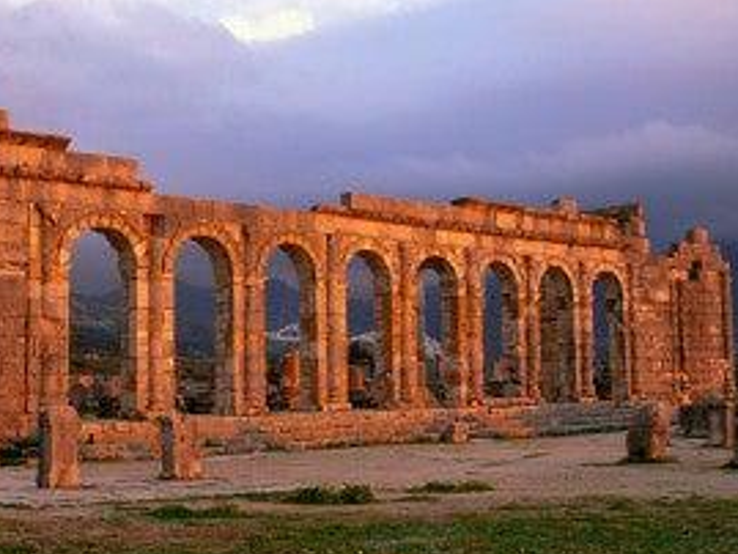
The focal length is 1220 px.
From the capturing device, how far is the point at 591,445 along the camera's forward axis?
2493cm

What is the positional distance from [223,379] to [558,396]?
39.5 ft

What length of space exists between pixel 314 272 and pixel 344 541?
56.4 feet

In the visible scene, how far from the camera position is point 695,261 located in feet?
124

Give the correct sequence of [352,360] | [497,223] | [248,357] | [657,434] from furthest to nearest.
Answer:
[352,360] → [497,223] → [248,357] → [657,434]

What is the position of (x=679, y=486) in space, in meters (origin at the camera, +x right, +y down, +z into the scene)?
(3.82, 2.59, 15.18)

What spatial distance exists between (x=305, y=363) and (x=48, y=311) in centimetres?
687

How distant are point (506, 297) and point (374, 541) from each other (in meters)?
22.7

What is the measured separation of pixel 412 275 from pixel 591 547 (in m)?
19.6

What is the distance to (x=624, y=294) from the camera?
115ft

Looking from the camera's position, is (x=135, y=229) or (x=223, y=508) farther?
(x=135, y=229)

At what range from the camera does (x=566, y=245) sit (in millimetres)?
33307

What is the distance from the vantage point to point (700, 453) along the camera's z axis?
2201 centimetres

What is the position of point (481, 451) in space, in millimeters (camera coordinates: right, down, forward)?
(2107, 3267, 22995)

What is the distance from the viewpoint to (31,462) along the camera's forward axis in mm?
19598

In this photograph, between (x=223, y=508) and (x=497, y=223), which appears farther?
(x=497, y=223)

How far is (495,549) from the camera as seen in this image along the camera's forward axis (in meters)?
9.17

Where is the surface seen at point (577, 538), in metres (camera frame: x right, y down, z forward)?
(1.67, 2.09, 9.82)

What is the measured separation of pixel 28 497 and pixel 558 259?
21.8m

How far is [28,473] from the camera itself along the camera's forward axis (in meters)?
17.7

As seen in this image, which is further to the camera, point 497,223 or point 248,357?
point 497,223

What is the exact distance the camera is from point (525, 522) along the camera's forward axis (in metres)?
11.0

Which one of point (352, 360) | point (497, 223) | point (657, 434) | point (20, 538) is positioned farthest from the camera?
point (352, 360)
